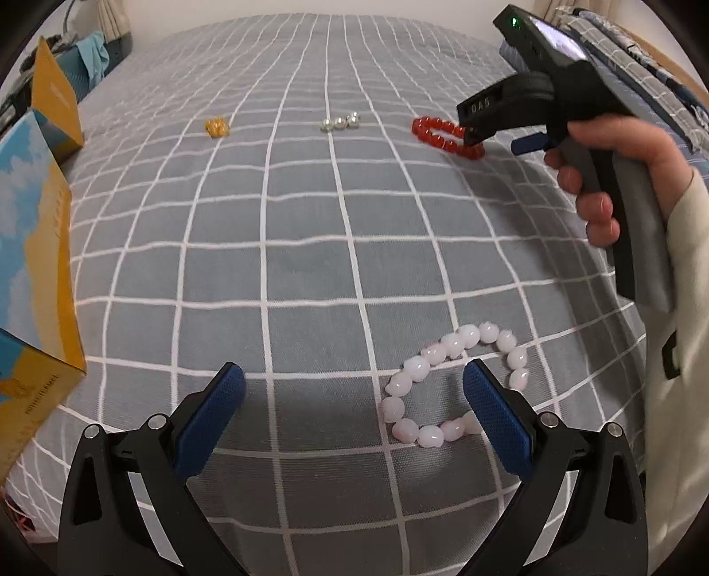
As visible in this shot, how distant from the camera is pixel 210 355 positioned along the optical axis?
0.376 feet

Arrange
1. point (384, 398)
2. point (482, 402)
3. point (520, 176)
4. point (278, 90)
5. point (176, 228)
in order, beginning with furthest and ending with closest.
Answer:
point (278, 90) > point (520, 176) > point (176, 228) > point (384, 398) > point (482, 402)

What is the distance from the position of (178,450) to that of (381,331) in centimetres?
10.2

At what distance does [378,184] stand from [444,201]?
4.7 cm

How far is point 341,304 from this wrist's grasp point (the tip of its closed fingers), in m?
0.029

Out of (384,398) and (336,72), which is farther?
(336,72)

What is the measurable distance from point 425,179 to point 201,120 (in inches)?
9.45

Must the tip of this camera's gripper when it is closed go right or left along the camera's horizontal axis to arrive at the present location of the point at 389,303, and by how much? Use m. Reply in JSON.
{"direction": "right", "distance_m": 0.019}

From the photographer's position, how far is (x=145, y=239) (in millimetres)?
136

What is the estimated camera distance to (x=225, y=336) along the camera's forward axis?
0.394 ft

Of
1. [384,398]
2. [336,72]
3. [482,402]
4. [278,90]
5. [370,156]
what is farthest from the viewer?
[336,72]

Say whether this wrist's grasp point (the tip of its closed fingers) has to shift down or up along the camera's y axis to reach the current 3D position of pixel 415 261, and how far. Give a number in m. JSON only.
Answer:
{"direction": "up", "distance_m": 0.052}

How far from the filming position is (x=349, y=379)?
0.394 feet

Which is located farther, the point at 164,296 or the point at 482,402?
the point at 164,296

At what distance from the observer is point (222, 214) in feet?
0.498

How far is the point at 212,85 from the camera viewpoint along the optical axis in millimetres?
293

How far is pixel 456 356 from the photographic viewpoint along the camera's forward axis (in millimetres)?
128

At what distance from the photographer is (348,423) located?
0.361 feet

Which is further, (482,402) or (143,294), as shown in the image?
(143,294)

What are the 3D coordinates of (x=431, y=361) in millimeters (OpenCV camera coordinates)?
(38, 33, 124)

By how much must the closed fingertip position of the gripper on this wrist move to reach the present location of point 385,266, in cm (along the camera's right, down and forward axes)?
(1.8, -4.9, 1.6)

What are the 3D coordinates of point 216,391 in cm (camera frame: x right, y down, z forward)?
(-4.9, 3.6, 8.5)

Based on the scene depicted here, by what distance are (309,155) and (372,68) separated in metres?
0.353

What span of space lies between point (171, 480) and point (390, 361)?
104mm

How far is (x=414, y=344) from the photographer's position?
0.427 ft

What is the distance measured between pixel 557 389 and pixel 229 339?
182mm

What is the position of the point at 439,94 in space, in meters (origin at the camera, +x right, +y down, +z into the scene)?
(0.137, -0.312, 0.333)
